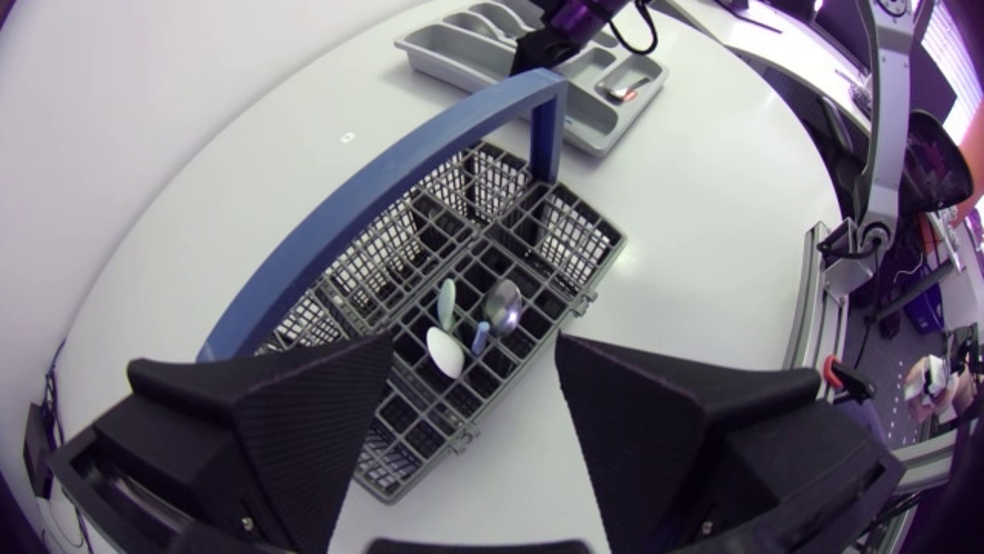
**Work out whether the steel round-bowled spoon at pixel [503, 299] or the blue handle is the more distant one. Answer in a sentence.**
Of the steel round-bowled spoon at pixel [503, 299] and the blue handle, the more remote from the camera is the steel round-bowled spoon.

**Looking at the steel round-bowled spoon at pixel [503, 299], how wide is it (centimeters)? A rough figure will do. Answer in a sentence.**
The steel round-bowled spoon at pixel [503, 299] is roughly 2 cm across.

**Where along the depth axis is the grey drawer organizer at pixel [458, 48], counting from the camera (centimeters)? A rough figure will do. Answer in a sentence.**
The image puts the grey drawer organizer at pixel [458, 48] at a depth of 49 cm.

**how far is the grey drawer organizer at pixel [458, 48] from the blue handle at pixel [531, 91] in real life
Measure in centimeters. A rough figure will do. Answer in a sentence.**
The blue handle at pixel [531, 91] and the grey drawer organizer at pixel [458, 48] are 44 cm apart.

